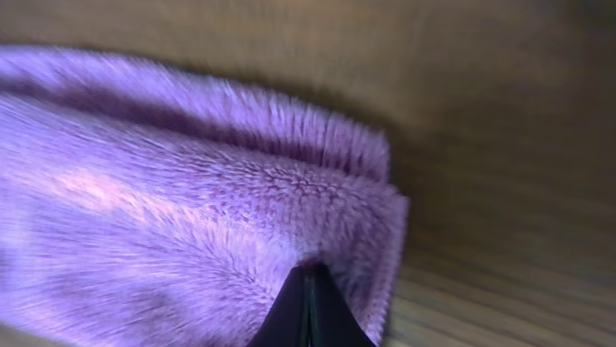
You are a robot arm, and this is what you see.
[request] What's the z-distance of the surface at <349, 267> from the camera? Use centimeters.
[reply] Around 10 centimeters.
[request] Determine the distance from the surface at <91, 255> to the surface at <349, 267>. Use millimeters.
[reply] 103 millimeters or so.
